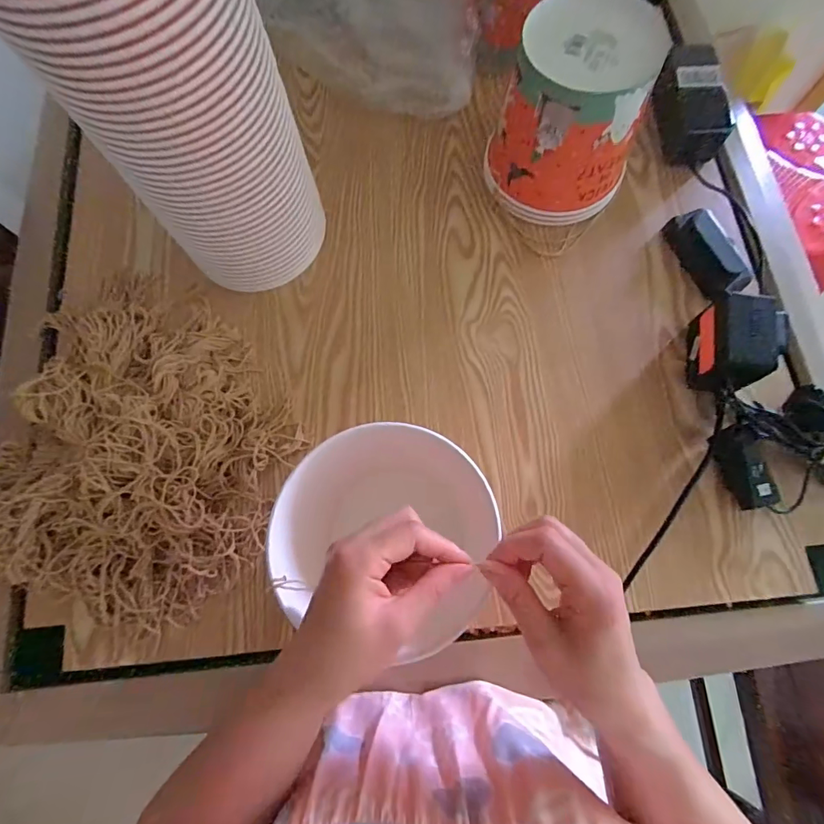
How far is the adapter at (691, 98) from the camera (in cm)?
53.6
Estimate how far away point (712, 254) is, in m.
0.484
